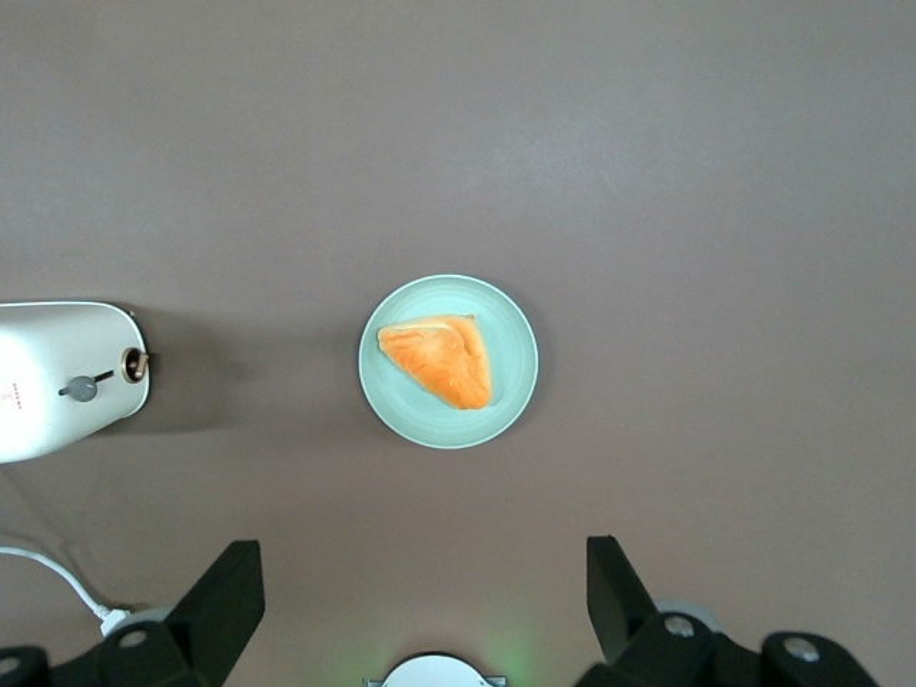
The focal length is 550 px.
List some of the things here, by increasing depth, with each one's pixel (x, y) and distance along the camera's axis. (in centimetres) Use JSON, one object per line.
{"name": "white toaster", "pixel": [69, 371], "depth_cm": 50.5}
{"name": "golden brown pastry", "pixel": [447, 355], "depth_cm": 59.5}
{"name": "light green plate", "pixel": [411, 412], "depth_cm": 63.9}

